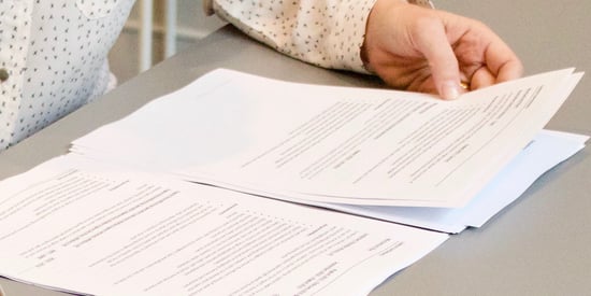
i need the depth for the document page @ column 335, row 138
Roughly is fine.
Roughly 93 cm from the viewpoint.
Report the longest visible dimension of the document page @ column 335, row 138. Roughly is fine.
around 29 cm
